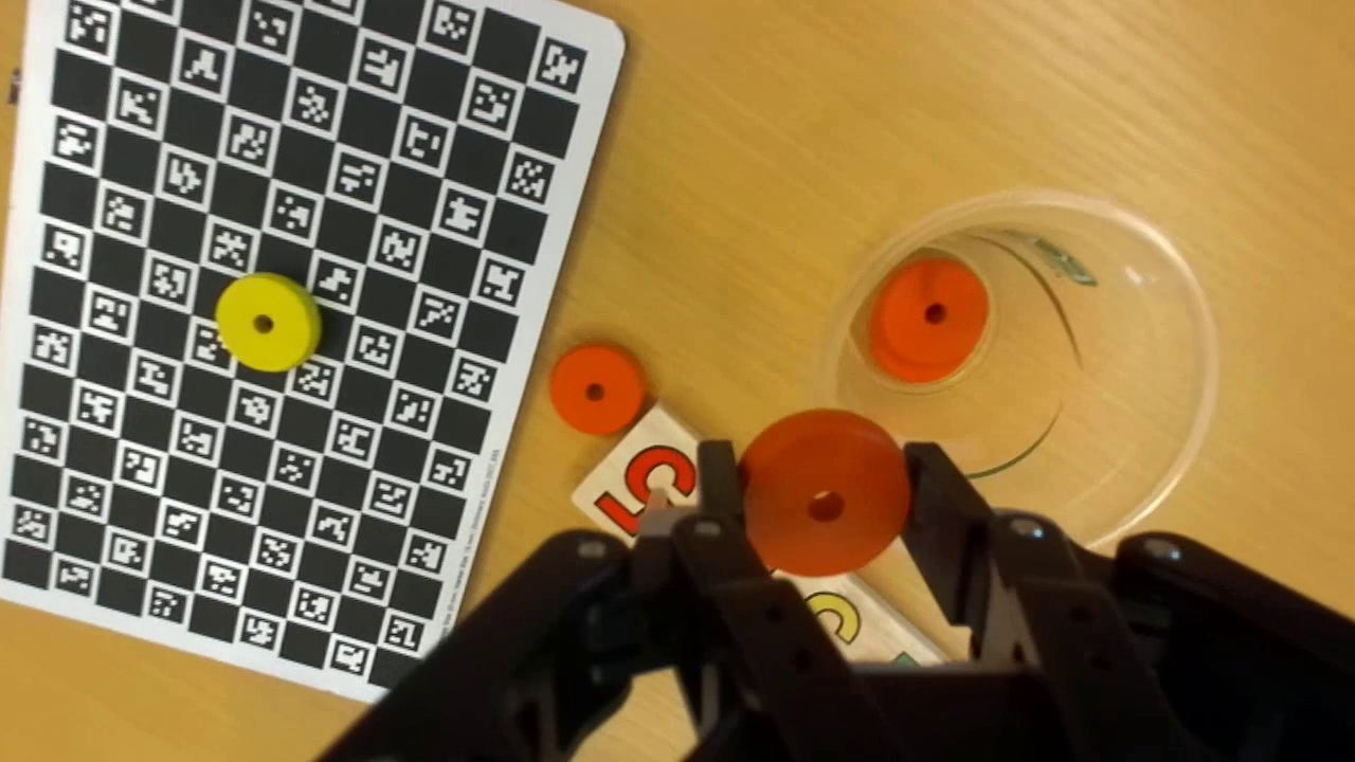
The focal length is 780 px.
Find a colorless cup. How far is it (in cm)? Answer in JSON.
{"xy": [1194, 328], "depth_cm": 28.1}
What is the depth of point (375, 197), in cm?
28.3
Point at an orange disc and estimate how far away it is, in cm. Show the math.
Position in the image: (826, 450)
Edges: (820, 408), (835, 575)
Span in pixels = sqrt((835 - 820)**2 + (575 - 408)**2) = 168 px
Physical span ~ 3.5 cm
Depth = focal length * physical span / span in pixels = 780 * 3.5 / 168 = 16.2 cm
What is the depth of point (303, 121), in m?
0.276
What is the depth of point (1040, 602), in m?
0.099
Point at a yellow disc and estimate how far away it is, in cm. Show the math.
Position in the image: (247, 308)
Edges: (215, 322), (322, 322)
Span in pixels = 322 - 215 = 107 px
Physical span ~ 3.8 cm
Depth = focal length * physical span / span in pixels = 780 * 3.8 / 107 = 27.7 cm
